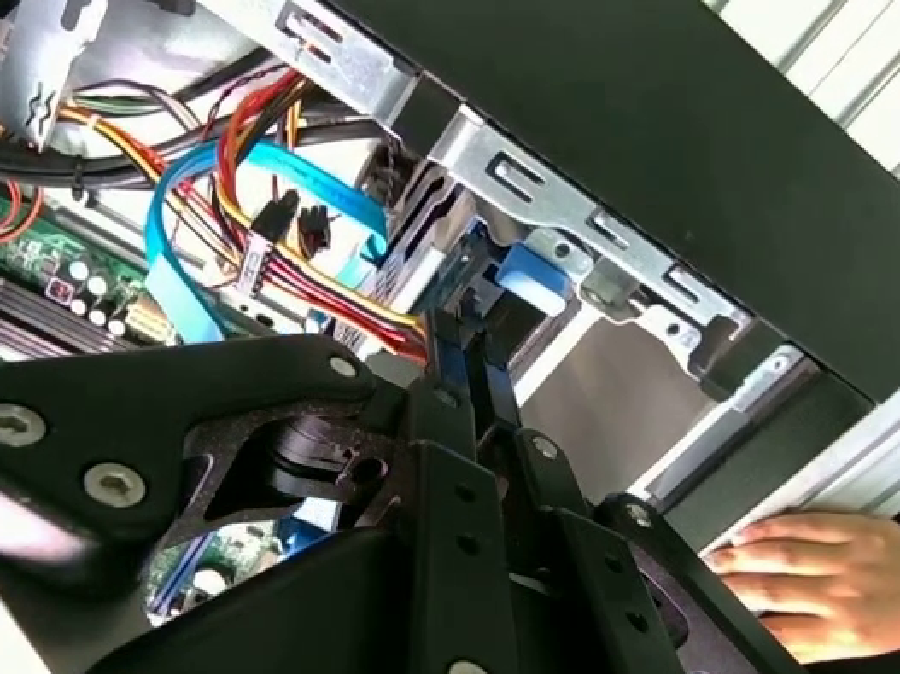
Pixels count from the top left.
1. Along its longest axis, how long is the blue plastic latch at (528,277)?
0.7 inches
